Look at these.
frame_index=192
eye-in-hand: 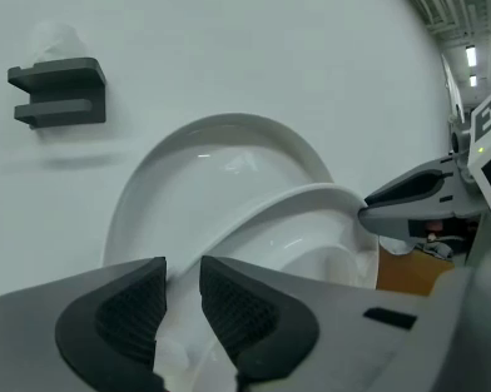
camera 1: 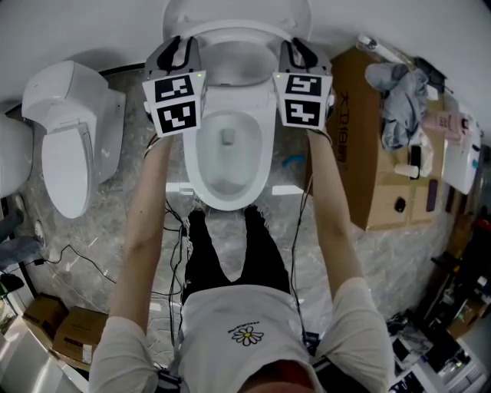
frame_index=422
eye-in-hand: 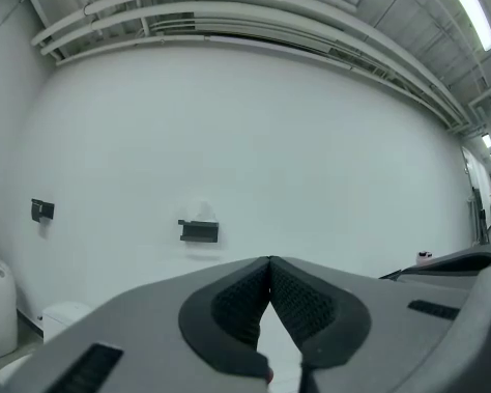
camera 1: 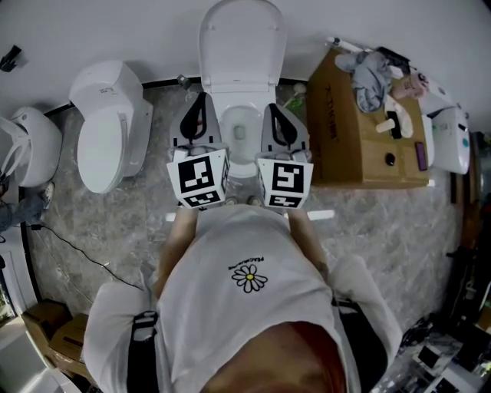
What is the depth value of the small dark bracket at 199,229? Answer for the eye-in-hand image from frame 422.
approx. 75.0 centimetres
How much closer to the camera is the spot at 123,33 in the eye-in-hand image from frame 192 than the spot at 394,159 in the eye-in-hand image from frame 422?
70.2 centimetres
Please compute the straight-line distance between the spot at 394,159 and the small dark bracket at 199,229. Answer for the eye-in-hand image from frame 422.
approx. 156.7 centimetres
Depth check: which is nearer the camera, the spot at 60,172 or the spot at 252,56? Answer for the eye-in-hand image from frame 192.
the spot at 60,172
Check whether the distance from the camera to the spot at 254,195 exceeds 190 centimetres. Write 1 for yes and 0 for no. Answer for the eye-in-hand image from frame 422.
0
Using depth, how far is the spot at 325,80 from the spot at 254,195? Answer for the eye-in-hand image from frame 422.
approx. 124.4 centimetres
